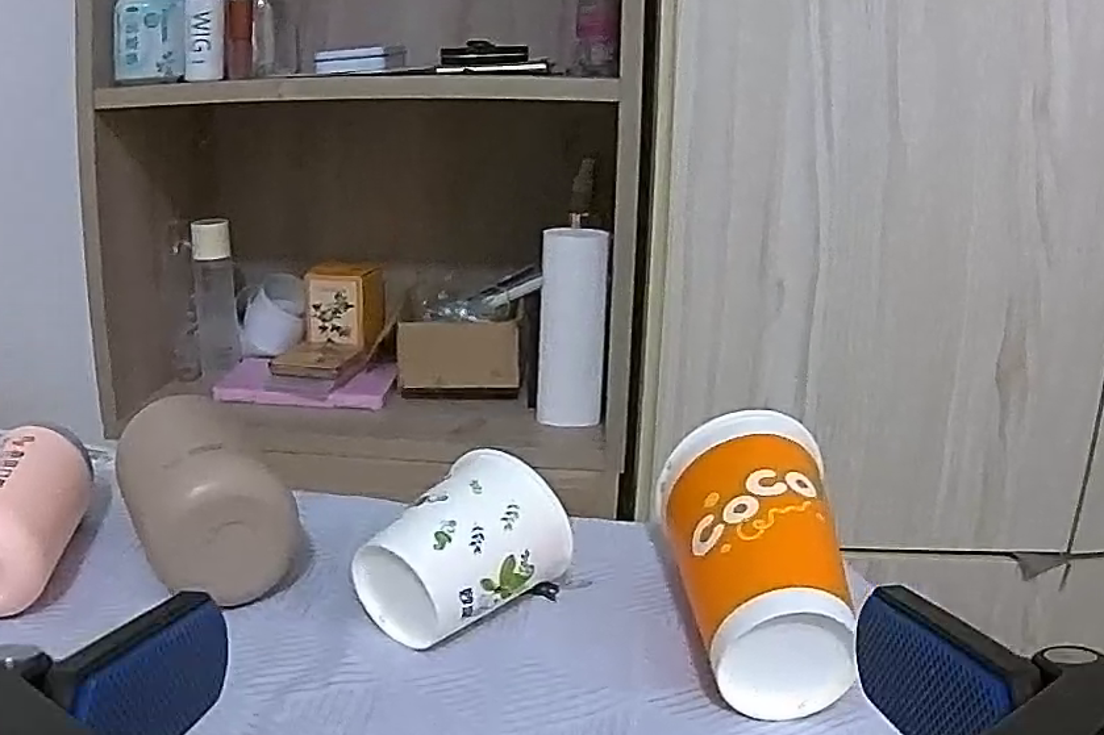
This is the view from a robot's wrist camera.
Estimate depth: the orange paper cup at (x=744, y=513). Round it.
around 42 centimetres
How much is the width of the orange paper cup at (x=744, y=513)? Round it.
around 7 centimetres
